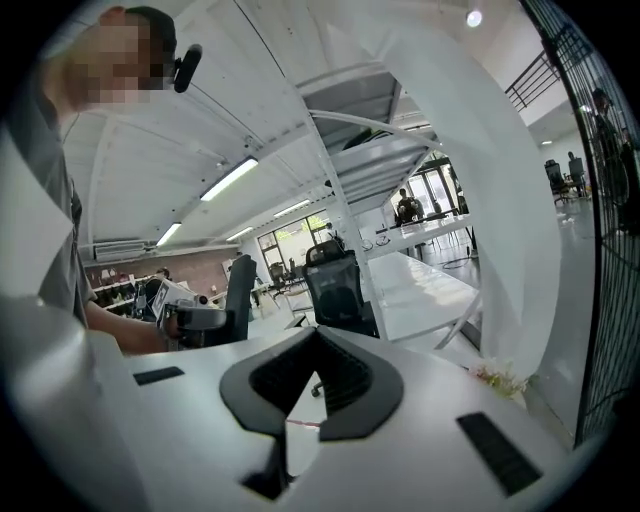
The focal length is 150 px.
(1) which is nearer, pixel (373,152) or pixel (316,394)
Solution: That's pixel (373,152).
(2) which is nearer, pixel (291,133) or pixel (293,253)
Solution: That's pixel (291,133).
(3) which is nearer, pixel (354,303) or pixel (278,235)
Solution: That's pixel (354,303).
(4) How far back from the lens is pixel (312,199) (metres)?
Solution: The camera is 4.02 meters from pixel (312,199).
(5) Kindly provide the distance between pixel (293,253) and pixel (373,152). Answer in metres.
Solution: Roughly 3.78 meters in a straight line.
